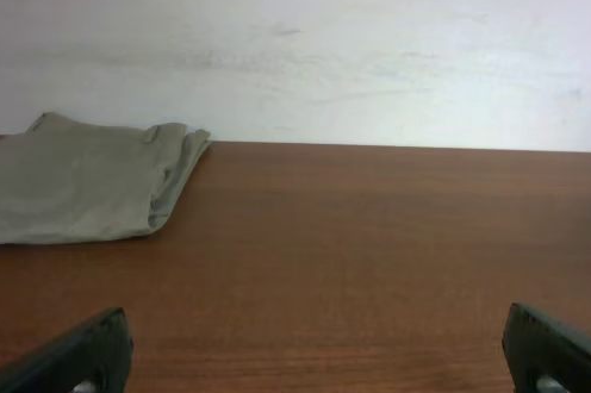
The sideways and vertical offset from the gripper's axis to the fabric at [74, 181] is 28.4 centimetres left and 11.5 centimetres down.
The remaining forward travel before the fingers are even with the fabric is 32.9 centimetres.
